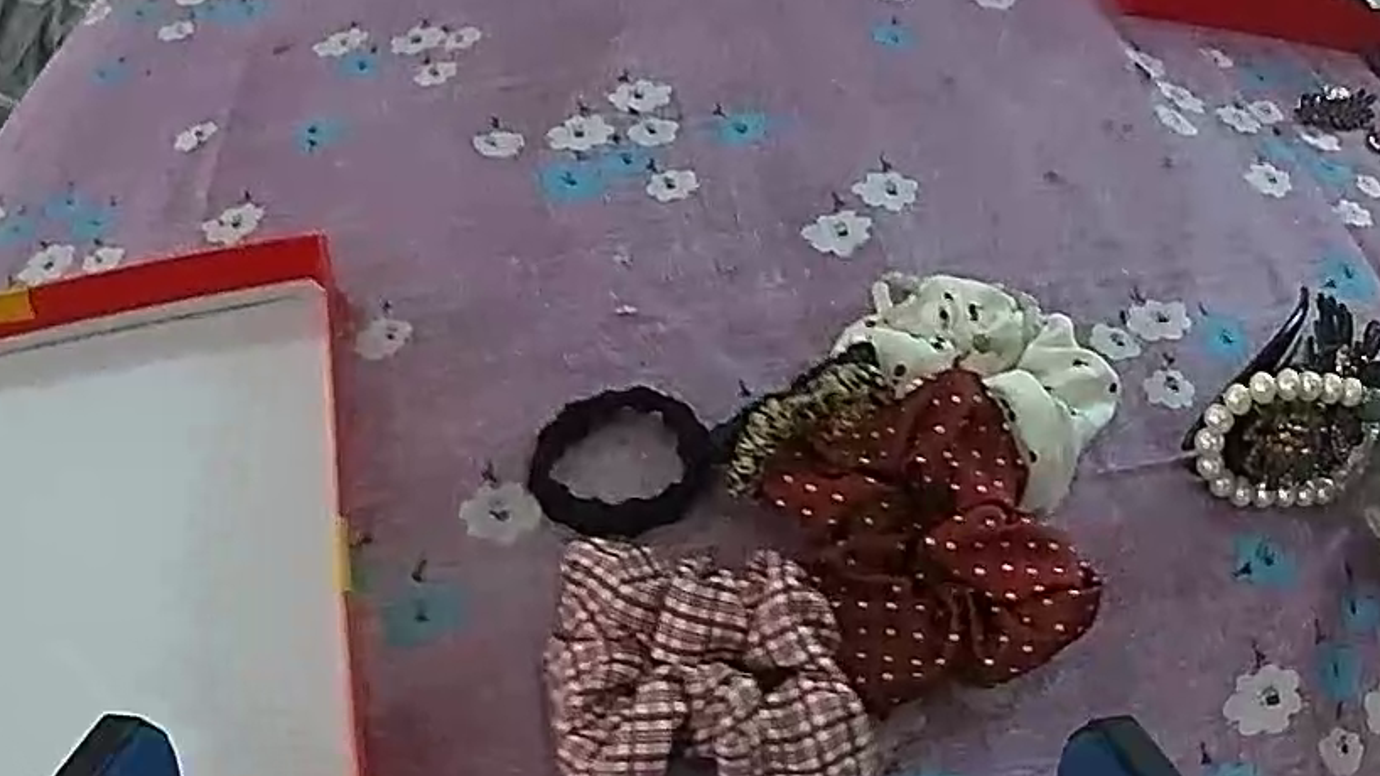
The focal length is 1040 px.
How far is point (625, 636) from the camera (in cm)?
27.6
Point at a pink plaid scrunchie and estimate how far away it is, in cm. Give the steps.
Pixel: (717, 663)
Edge pixels: (545, 678), (844, 678)
Apparent size = 844 - 545 = 299 px
Actual size ≈ 7.9 cm
Depth = focal length · actual size / apparent size = 1040 · 7.9 / 299 = 27.5 cm
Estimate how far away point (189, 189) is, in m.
0.431
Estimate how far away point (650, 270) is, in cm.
38.5
